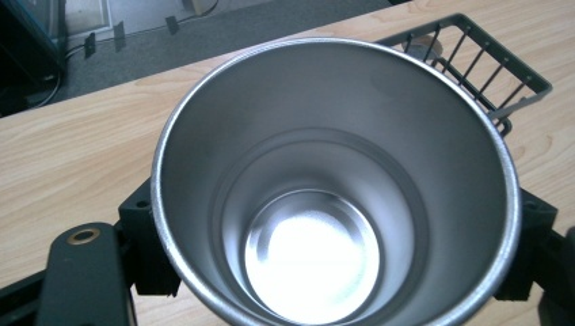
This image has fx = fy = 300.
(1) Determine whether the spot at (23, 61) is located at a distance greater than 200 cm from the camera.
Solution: no
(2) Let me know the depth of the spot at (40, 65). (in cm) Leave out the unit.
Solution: 113.0
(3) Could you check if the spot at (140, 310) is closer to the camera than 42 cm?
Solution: yes
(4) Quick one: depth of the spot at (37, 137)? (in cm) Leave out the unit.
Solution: 30.8
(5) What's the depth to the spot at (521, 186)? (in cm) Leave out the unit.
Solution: 26.8
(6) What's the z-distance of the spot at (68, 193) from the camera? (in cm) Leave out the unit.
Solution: 27.6
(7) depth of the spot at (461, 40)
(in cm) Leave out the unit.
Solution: 23.2
